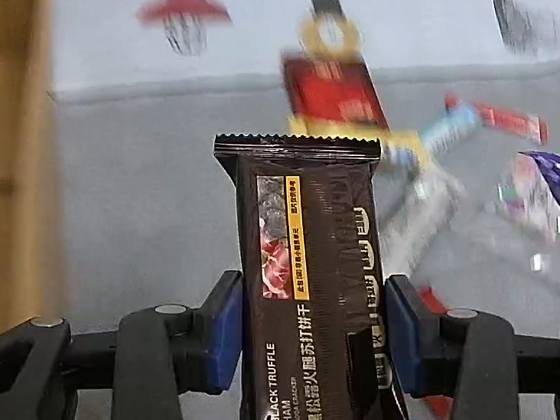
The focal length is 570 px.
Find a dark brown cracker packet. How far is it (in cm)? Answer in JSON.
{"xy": [315, 372], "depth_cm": 12.6}
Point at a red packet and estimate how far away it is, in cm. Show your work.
Position in the image: (323, 89)
Endpoints: (285, 87), (376, 94)
Span in pixels = √((376 - 285)² + (94 - 87)²) = 91 px
True span ≈ 8.0 cm
Depth = focal length · true span / span in pixels = 570 · 8.0 / 91 = 50.1 cm
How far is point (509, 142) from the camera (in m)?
0.510
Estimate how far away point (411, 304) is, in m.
0.122
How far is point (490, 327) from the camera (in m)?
0.098
